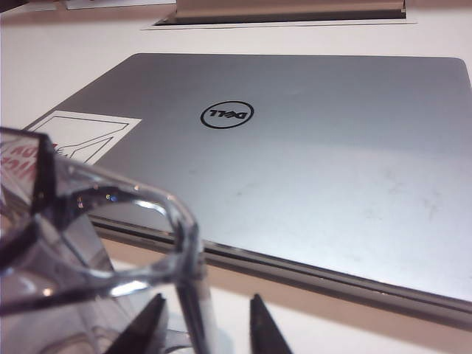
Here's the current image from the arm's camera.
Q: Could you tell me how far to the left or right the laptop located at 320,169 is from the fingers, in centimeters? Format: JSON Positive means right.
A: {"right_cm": 5.2}
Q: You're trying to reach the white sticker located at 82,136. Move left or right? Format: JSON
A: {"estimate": "left"}
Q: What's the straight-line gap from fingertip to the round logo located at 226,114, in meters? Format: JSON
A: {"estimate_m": 0.174}
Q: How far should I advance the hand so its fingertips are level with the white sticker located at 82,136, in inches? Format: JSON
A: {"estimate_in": 6.4}
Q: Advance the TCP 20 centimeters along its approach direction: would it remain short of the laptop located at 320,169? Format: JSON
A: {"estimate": false}
